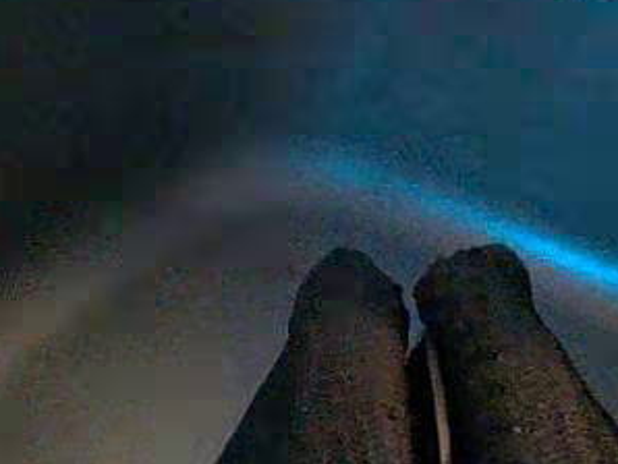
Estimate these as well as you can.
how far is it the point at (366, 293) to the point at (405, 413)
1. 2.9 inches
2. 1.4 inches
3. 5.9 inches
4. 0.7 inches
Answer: 4.
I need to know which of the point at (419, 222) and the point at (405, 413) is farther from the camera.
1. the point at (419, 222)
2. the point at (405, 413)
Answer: 1.
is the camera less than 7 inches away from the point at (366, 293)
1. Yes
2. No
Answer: 1.
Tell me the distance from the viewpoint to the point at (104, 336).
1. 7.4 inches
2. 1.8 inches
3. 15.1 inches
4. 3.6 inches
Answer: 3.
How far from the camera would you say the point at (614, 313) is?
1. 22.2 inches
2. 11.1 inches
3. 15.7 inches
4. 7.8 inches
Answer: 3.
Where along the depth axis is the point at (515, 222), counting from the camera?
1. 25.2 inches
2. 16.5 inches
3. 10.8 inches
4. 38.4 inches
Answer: 2.
